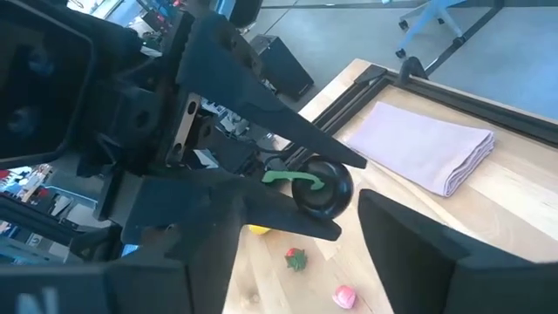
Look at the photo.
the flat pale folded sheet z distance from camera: 451 millimetres.
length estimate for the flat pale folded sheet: 232 millimetres.
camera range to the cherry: 119 millimetres.
